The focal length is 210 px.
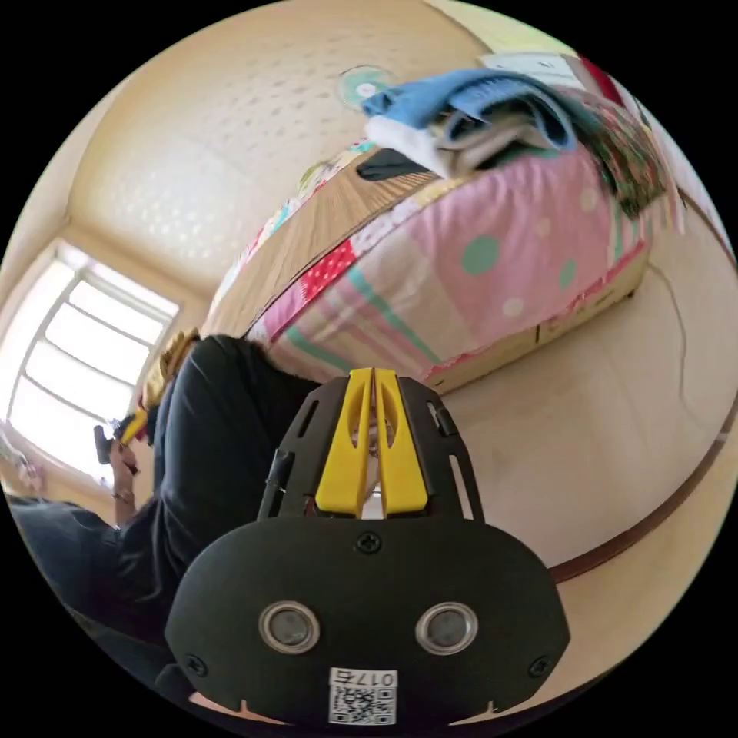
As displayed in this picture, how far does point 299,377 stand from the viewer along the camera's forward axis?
33.1cm

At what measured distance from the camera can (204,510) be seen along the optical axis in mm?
166
